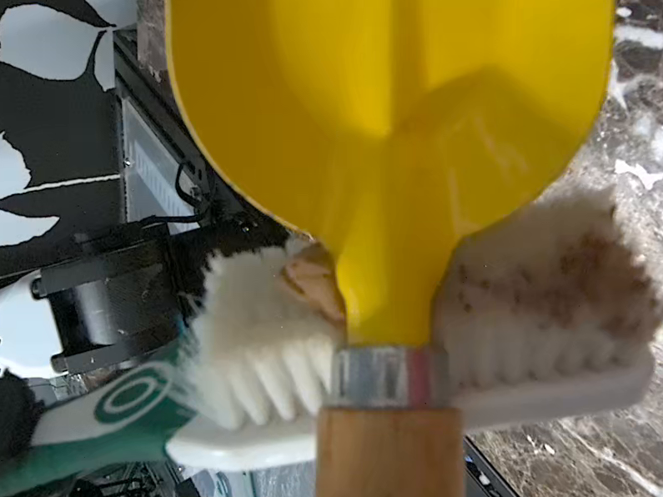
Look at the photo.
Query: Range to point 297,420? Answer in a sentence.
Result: Point 297,420 has a depth from the camera of 9.9cm.
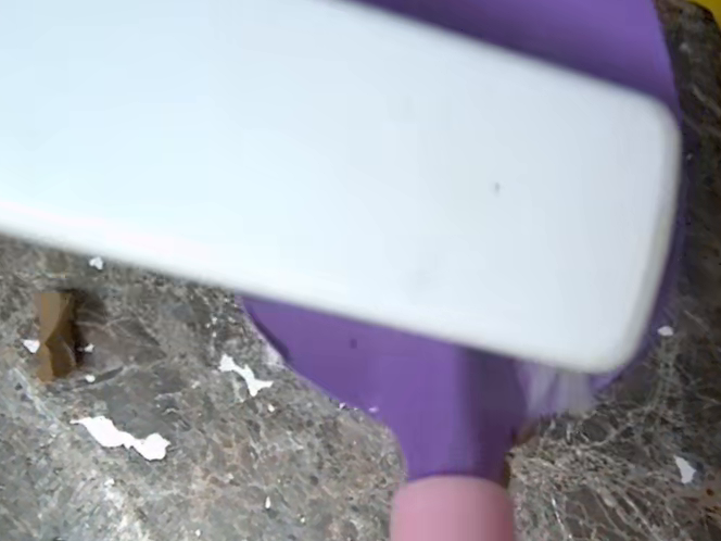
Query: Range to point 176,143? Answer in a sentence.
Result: Point 176,143 has a depth from the camera of 8.6cm.
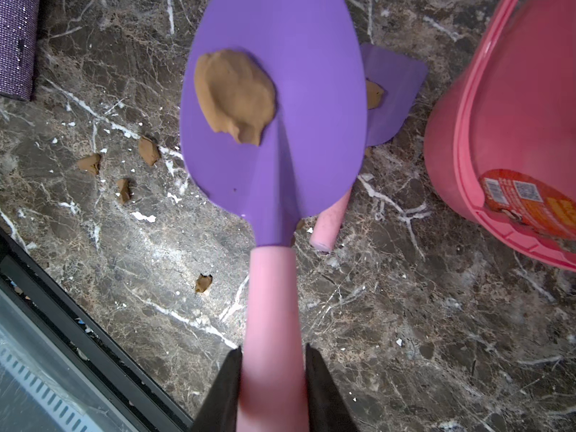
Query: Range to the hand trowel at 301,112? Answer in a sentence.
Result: The hand trowel at 301,112 has a depth from the camera of 9.5cm.
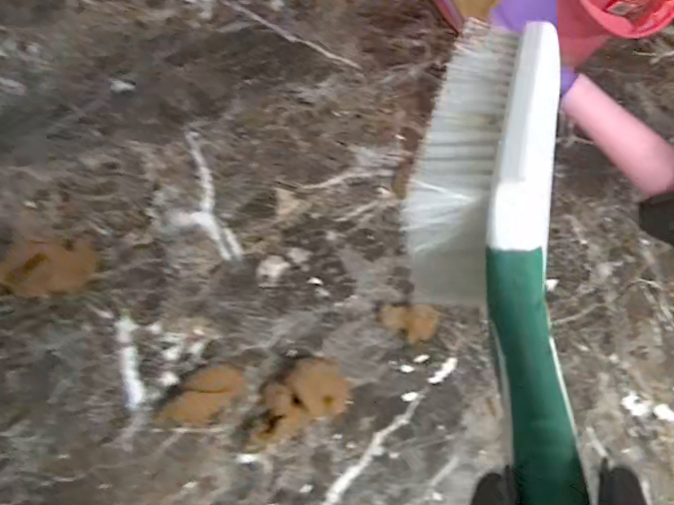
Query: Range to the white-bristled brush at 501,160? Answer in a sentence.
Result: The white-bristled brush at 501,160 has a depth from the camera of 12.7cm.
